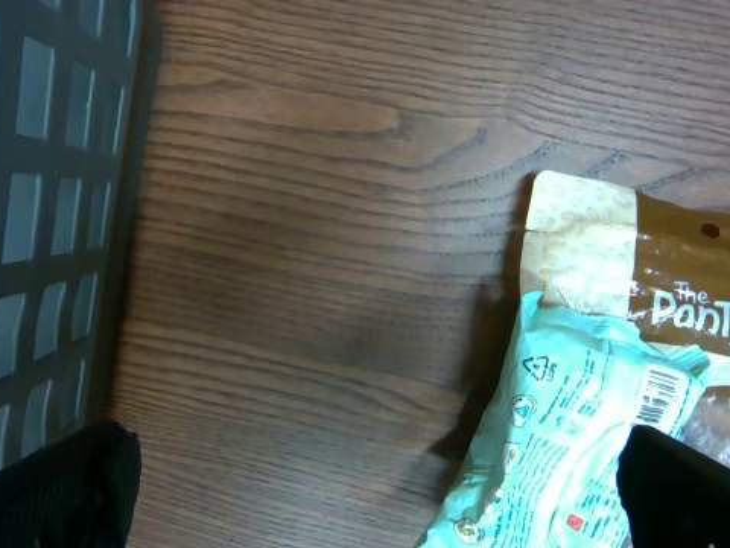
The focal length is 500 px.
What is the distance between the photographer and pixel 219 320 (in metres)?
0.242

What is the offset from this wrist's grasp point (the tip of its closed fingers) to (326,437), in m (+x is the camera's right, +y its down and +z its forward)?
(-0.019, 0.047, 0.149)

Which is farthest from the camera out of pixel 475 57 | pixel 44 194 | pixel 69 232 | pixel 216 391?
pixel 216 391

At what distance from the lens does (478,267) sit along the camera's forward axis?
230mm

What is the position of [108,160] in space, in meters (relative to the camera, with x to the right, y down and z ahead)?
(-0.098, -0.043, 0.188)

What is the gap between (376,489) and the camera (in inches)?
9.66

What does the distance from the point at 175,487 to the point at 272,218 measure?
148 millimetres

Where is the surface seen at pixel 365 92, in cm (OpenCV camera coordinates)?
(0.0, -8.3, 22.5)

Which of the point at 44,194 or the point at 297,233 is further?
the point at 297,233

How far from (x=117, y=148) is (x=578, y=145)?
195 mm

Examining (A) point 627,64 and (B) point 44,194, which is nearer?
(B) point 44,194

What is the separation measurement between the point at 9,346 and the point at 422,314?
159mm

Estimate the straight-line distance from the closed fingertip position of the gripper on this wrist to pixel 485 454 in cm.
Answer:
12.1

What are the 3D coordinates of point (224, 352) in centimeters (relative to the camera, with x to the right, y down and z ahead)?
(-6.9, 3.9, 24.4)

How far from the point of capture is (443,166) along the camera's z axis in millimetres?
226

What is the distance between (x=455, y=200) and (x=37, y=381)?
0.180 m

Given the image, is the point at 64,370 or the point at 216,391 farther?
the point at 216,391

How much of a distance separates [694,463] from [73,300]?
0.195 metres

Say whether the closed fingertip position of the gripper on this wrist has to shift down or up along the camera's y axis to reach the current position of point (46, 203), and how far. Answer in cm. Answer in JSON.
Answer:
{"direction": "up", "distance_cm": 5.6}

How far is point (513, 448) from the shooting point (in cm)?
18.3

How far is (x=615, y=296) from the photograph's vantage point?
0.195m

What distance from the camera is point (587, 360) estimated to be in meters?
0.179

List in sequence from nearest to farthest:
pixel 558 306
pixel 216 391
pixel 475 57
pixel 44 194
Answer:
1. pixel 44 194
2. pixel 558 306
3. pixel 475 57
4. pixel 216 391

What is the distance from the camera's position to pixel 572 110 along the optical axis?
0.718 feet

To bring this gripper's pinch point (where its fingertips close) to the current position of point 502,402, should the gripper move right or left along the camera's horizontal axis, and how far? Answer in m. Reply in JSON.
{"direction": "right", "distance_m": 0.053}

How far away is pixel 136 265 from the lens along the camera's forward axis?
242mm

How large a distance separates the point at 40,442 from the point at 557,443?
0.636 feet
